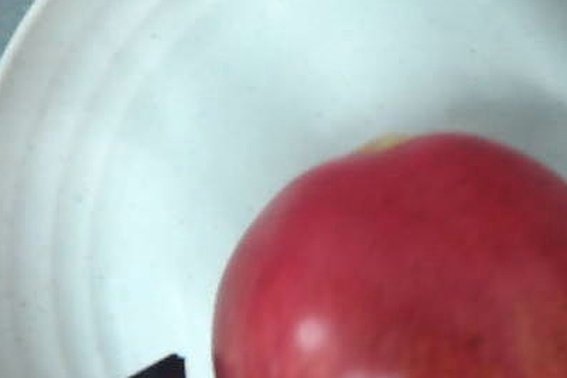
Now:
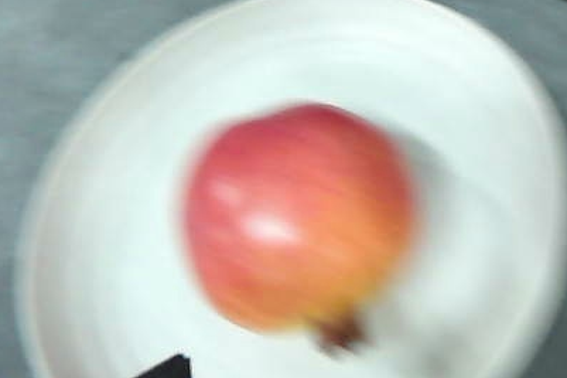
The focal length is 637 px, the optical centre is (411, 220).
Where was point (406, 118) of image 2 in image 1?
out of view
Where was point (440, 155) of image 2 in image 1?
out of view
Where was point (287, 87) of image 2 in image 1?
out of view
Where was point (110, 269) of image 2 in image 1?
[107, 314]
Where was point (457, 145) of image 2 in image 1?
out of view
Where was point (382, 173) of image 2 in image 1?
out of view
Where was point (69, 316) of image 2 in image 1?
out of view
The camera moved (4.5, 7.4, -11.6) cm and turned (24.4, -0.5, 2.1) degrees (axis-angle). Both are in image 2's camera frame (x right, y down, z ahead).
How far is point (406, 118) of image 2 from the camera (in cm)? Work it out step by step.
In image 1: out of view, so can't triangulate
Depth by eye: about 26.8 cm
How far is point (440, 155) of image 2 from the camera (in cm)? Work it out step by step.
In image 1: out of view, so can't triangulate
Depth by eye: about 26.0 cm
